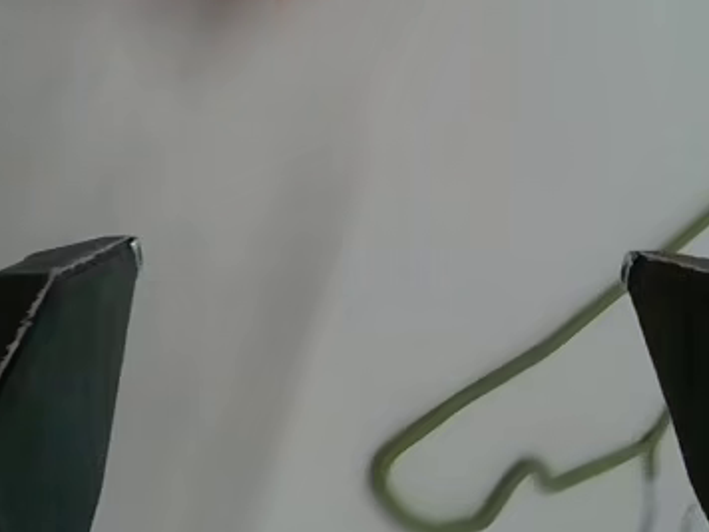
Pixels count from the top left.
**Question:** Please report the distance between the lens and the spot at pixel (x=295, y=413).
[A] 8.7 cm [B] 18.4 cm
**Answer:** [B] 18.4 cm

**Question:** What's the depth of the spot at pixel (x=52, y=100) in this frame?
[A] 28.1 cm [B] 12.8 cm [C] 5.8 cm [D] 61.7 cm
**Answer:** [B] 12.8 cm

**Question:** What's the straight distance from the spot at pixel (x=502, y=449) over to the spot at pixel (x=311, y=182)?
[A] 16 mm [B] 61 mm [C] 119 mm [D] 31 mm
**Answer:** [C] 119 mm

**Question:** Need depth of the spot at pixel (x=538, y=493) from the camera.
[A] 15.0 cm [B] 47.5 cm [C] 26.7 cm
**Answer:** [C] 26.7 cm

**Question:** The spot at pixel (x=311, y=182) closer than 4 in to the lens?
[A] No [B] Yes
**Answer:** [A] No

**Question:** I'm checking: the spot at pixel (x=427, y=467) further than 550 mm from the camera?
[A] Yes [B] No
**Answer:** [B] No

